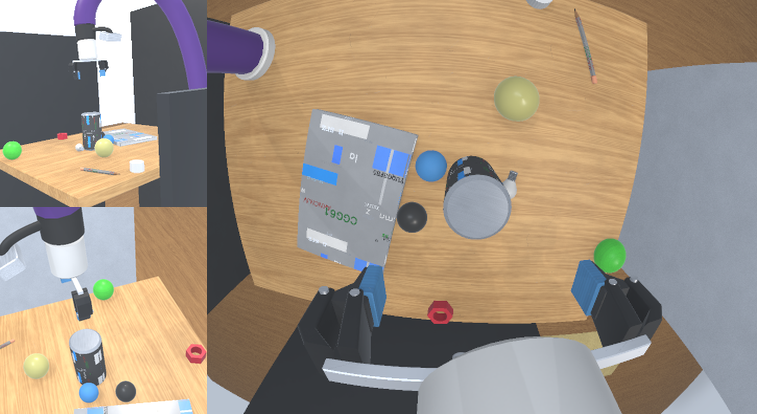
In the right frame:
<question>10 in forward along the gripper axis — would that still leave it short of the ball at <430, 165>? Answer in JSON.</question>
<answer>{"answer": false}</answer>
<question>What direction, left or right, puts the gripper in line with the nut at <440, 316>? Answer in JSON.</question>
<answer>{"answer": "left"}</answer>
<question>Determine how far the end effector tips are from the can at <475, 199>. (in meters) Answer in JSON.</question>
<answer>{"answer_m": 0.118}</answer>
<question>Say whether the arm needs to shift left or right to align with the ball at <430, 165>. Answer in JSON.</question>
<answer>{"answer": "left"}</answer>
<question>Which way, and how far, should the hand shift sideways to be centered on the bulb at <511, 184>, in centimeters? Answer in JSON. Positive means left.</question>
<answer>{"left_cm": -6.9}</answer>
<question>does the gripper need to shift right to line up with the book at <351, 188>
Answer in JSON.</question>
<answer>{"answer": false}</answer>
